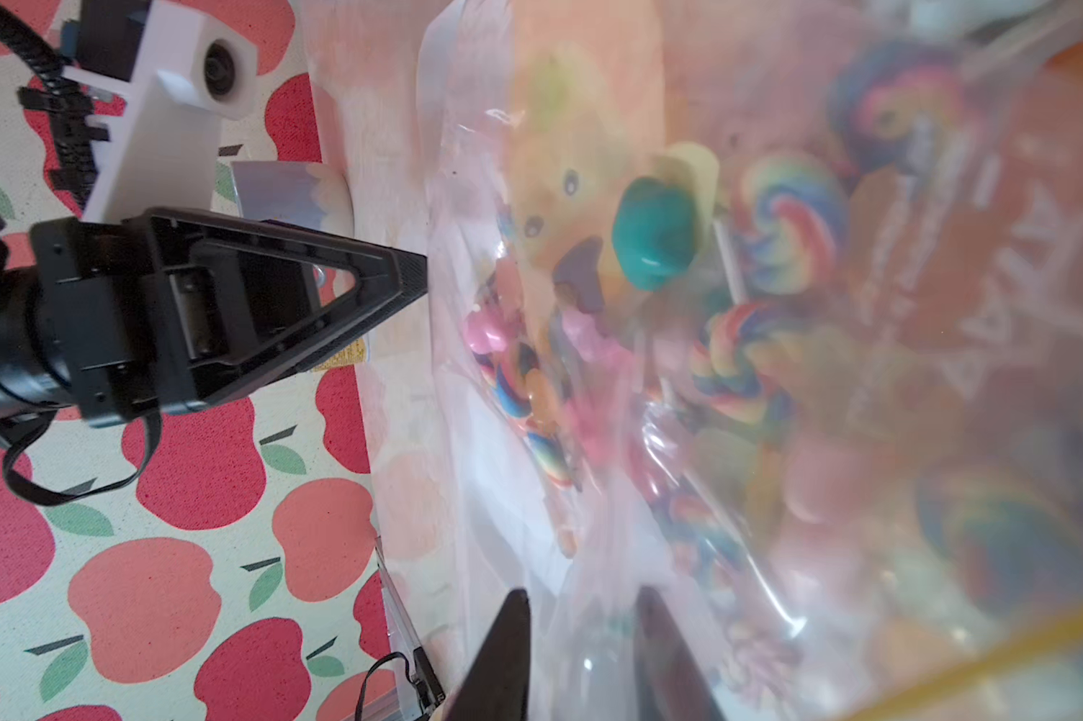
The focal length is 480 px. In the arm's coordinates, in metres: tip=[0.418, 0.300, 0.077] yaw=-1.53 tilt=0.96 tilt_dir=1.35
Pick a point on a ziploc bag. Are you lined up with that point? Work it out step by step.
Ziploc bag: pixel (857, 274)
Spot straight below the gripper: (732, 528)
Error right in the picture ≈ 0.022 m
Error up in the picture ≈ 0.062 m
Picture right, in the arm's axes = (cos(yaw), sin(yaw)) = (cos(-1.53), sin(-1.53)) = (0.041, -0.999)
Picture up, in the arm's axes = (-sin(yaw), cos(yaw)) = (0.999, 0.041)
Move = error right × picture right + error up × picture up = 0.022 × (0.041, -0.999) + 0.062 × (0.999, 0.041) = (0.063, -0.019) m
Target = tip + move = (0.418, 0.300) + (0.063, -0.019) = (0.481, 0.281) m
Distance to move = √(0.063² + (-0.019)²) = 0.066 m
Lined up (within 0.02 m)? 0.066 ≥ 0.02, so no
